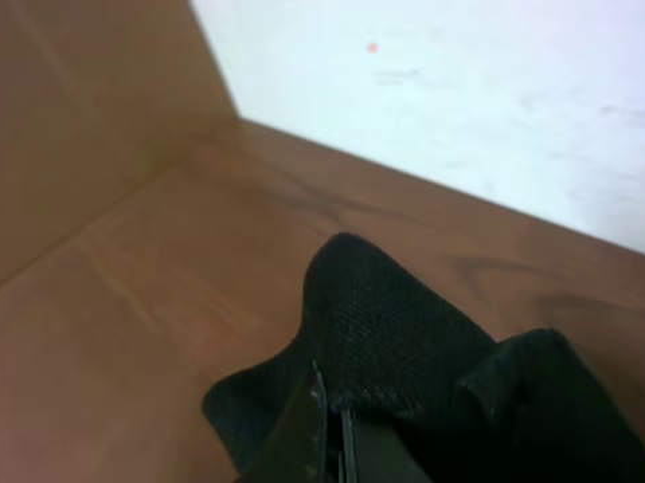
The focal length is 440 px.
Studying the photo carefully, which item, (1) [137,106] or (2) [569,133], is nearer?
(2) [569,133]

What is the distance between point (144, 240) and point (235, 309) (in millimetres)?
220

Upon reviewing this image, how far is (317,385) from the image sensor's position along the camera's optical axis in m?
0.084

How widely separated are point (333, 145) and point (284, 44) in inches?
6.18

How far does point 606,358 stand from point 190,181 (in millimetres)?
603

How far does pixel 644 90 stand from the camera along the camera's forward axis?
0.318m

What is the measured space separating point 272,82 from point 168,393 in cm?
46.0

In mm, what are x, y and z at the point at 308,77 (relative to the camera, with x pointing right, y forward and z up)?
(-19, 592, 224)

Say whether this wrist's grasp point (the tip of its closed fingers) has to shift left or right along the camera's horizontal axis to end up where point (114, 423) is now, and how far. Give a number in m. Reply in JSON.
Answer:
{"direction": "left", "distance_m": 0.207}

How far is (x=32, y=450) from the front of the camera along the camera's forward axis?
0.438 meters

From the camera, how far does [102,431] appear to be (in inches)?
16.95

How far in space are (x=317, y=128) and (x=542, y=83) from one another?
35.1cm

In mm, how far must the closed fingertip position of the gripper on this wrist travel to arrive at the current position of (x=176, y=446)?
367

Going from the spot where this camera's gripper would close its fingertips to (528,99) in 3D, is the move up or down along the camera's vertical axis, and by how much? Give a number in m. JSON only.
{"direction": "up", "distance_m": 0.163}

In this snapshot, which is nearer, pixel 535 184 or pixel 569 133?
pixel 569 133

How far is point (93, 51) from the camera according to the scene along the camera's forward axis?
60.2 cm

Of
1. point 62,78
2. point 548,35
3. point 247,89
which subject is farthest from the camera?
point 247,89

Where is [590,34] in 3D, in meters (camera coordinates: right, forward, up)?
(0.202, 0.319, 0.156)

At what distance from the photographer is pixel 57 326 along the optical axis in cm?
55.2

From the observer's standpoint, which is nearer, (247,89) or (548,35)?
(548,35)

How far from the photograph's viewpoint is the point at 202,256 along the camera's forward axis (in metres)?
0.570

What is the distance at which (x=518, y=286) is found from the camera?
41.9 cm

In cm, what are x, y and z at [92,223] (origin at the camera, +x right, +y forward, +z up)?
(-36.3, 69.6, 2.9)

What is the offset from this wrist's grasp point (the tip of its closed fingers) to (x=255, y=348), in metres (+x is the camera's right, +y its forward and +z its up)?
(-0.070, 0.357, -0.076)

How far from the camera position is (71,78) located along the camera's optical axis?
597 mm

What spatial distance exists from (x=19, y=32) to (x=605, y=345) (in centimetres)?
72.1

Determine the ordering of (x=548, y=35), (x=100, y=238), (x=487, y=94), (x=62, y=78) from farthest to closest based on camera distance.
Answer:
(x=100, y=238), (x=62, y=78), (x=487, y=94), (x=548, y=35)
